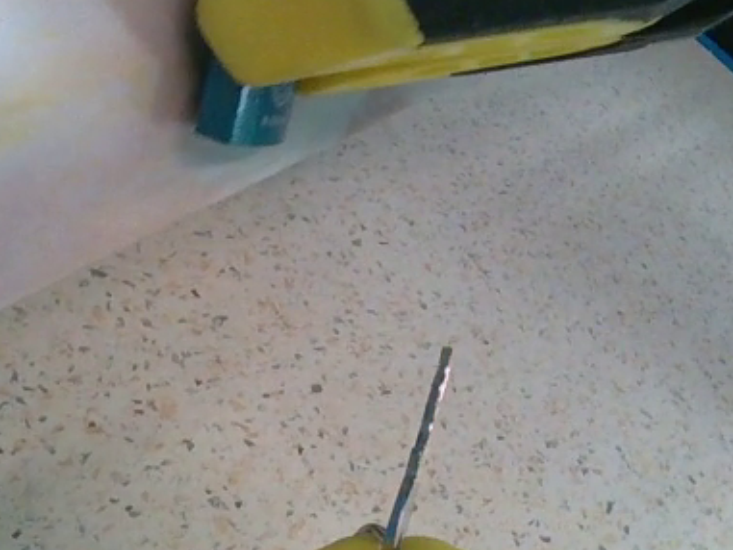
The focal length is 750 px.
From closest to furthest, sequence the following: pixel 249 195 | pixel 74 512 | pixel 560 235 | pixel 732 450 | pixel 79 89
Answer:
pixel 79 89
pixel 74 512
pixel 249 195
pixel 732 450
pixel 560 235

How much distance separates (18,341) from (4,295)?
75 millimetres

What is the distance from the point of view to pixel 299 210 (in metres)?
0.282

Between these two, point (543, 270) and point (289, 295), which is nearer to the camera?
point (289, 295)

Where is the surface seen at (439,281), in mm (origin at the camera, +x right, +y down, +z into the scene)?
(28, 3, 291)

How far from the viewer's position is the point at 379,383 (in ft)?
0.804

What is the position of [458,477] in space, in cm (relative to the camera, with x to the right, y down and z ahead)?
(2.9, 6.4, 23.4)

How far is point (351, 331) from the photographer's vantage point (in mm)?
254

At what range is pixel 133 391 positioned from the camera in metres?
0.205

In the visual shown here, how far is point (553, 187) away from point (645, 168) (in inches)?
3.68

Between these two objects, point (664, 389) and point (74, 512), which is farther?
point (664, 389)

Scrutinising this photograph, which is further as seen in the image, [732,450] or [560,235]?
[560,235]

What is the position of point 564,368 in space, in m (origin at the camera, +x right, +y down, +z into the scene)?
(0.077, 0.037, 0.290)

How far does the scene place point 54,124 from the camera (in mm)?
122

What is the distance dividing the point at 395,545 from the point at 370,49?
6.6 centimetres

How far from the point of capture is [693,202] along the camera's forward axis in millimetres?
433

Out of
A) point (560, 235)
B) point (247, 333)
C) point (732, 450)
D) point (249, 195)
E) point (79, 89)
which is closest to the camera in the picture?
point (79, 89)

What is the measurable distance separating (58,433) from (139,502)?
0.027 meters

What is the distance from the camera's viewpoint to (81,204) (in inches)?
5.29

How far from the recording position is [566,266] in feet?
1.101

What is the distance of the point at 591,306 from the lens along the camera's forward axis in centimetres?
32.3

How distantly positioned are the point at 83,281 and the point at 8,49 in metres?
0.121

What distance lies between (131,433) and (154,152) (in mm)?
89
